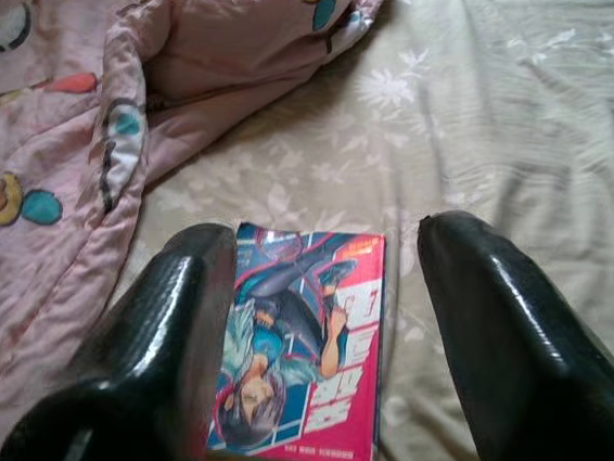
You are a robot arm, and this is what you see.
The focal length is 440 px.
the book at pixel (x=304, y=346)–point (x=340, y=380) distance = 41mm
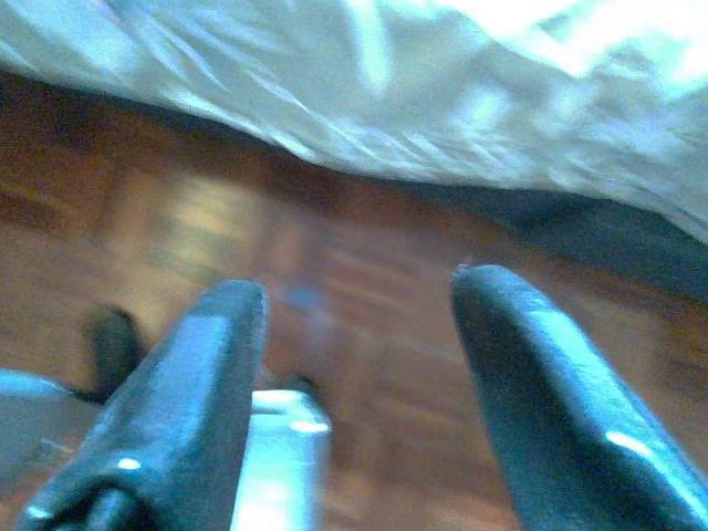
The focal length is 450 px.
point (x=367, y=339)–point (x=486, y=419) distance = 613mm
